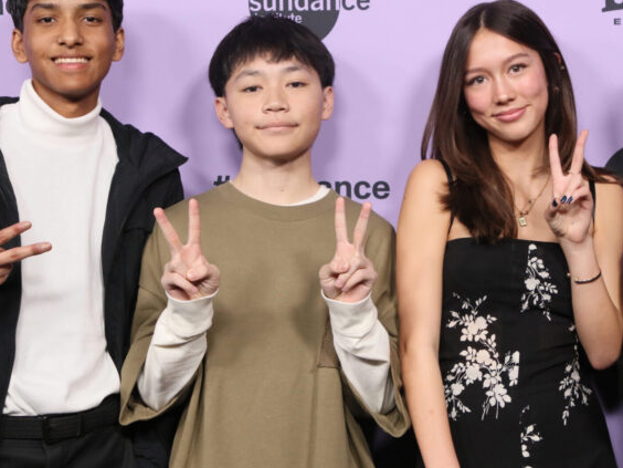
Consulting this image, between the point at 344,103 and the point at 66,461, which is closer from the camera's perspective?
the point at 66,461

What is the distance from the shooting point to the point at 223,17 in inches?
99.1

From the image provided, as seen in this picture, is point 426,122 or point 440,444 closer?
point 440,444

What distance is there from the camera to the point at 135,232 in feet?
6.95

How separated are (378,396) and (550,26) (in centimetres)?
108

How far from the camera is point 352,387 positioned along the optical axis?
1925 millimetres

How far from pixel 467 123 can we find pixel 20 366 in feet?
3.39

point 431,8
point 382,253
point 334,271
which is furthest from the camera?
point 431,8

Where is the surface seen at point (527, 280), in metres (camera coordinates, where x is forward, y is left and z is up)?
(1.96, -0.42, -0.09)

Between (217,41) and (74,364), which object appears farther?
(217,41)

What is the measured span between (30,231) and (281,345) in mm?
550

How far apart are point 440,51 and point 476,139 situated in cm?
39

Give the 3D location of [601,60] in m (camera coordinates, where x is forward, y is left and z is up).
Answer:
(2.44, -0.71, 0.42)

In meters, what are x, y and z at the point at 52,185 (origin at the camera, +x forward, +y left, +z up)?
(2.08, 0.52, 0.10)

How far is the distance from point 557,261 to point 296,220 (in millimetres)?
527

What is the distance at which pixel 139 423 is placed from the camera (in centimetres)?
209

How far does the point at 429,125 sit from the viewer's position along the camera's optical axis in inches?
85.8

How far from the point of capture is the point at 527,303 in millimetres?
1959

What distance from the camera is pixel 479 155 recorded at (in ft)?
6.95

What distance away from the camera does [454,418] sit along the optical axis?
195 cm

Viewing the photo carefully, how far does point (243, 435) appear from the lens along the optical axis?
6.35ft

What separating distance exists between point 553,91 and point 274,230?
0.67 meters

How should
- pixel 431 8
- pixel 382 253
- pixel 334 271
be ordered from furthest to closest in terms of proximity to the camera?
pixel 431 8 > pixel 382 253 > pixel 334 271
